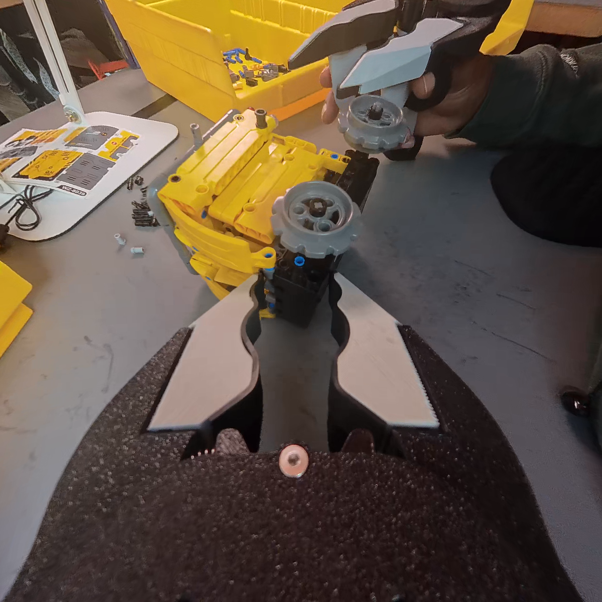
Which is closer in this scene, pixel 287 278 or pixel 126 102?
pixel 287 278

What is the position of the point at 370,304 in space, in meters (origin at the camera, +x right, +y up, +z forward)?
(0.029, -0.002, 0.107)

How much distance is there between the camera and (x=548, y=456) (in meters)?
0.145

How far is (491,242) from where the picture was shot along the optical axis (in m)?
0.229

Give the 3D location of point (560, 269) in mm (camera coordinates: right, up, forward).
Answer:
(218, 27, 212)

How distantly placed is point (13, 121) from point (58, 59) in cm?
17.5

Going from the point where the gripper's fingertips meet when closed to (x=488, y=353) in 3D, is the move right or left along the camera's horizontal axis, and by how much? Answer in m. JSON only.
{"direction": "right", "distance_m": 0.132}

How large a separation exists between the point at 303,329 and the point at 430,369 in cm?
11.8

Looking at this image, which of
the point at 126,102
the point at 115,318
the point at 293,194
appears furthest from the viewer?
the point at 126,102

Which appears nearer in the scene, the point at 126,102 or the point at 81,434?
the point at 81,434

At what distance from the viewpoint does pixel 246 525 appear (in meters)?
0.043

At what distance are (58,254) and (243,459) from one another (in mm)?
289

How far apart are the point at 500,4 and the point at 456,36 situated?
5.8cm

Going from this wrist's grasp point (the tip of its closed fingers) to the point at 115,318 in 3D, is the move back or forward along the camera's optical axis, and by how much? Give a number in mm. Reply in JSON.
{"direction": "forward", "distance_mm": 46}

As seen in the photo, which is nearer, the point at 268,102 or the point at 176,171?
the point at 176,171

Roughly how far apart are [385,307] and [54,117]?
0.536m

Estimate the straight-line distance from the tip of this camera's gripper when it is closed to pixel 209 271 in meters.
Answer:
0.060

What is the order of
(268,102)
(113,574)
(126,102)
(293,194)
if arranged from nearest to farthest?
(113,574) → (293,194) → (268,102) → (126,102)

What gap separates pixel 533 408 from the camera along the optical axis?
0.158m

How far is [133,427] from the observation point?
2.43 inches

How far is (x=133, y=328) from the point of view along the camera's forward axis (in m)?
0.194

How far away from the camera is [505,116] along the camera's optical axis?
0.815ft

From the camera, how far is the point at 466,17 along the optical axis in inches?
6.98

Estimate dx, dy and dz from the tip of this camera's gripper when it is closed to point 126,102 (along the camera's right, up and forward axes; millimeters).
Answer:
(-268, 291, 236)

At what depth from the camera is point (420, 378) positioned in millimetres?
75

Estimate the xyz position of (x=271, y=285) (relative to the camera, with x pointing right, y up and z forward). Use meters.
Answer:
(-0.016, 0.008, 0.140)

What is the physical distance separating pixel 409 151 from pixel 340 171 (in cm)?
18.5
